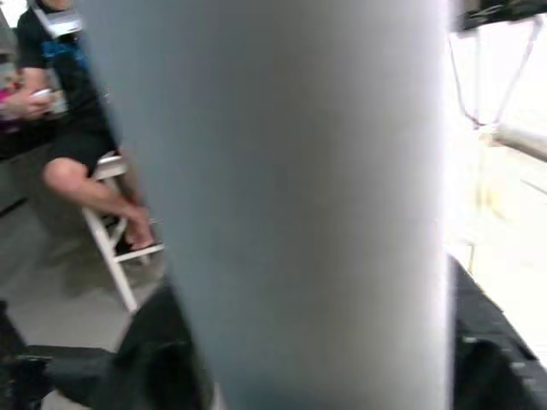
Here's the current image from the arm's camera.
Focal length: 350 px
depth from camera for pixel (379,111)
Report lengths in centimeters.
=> About 4.9cm
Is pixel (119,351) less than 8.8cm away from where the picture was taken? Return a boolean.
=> True
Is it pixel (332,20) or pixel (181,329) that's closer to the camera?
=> Pixel (332,20)
